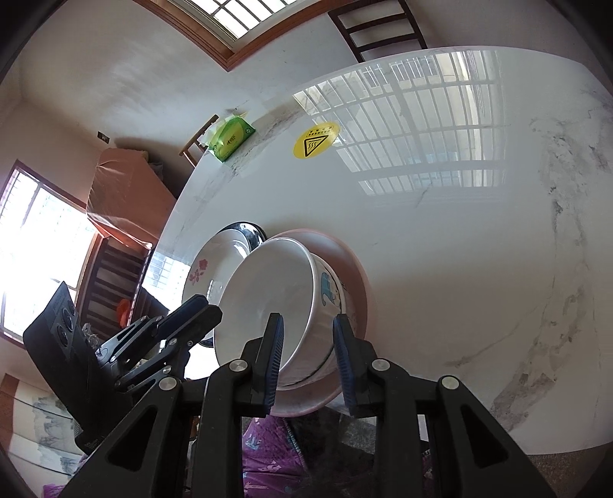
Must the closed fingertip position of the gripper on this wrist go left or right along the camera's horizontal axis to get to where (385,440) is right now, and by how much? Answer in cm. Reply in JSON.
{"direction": "right", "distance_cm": 2.0}

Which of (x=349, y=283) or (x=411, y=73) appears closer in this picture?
(x=349, y=283)

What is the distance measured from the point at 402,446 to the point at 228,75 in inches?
63.01

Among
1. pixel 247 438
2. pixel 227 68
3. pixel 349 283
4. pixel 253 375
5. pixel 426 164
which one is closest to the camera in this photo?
pixel 253 375

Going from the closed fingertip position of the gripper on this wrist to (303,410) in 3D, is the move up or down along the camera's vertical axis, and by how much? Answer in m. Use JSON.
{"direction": "down", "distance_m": 0.059}

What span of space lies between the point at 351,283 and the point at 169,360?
13.8cm

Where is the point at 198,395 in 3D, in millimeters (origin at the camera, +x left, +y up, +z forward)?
(37, -47, 66)

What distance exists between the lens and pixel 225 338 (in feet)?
0.59

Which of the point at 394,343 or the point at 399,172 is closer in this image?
the point at 394,343

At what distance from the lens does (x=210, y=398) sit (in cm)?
6.1

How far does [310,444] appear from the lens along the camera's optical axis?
34.4 centimetres

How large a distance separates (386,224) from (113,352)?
30.6 cm

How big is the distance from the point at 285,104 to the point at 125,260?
278.6 centimetres

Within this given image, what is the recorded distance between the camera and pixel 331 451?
0.34m

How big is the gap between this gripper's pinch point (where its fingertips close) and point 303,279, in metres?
0.05

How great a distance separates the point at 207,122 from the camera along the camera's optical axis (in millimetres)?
1343

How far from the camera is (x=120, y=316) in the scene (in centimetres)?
209.0

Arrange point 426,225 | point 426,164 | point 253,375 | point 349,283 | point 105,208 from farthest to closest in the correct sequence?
point 105,208 > point 426,164 > point 426,225 > point 349,283 > point 253,375

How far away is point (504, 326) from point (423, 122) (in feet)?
0.93

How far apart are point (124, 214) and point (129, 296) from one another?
1112 mm

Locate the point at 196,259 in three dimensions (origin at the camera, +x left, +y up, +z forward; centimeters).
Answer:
(19.0, 0.1, 38.2)

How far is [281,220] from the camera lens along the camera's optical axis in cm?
34.9

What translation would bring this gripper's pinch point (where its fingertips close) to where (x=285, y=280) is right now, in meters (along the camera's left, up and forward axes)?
(0.017, 0.020, 0.054)

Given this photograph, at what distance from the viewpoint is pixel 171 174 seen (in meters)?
2.27

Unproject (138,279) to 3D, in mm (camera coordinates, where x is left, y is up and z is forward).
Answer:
(2049, -235, 2357)

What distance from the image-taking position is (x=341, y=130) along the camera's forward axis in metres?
0.36

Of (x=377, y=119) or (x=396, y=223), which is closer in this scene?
(x=396, y=223)
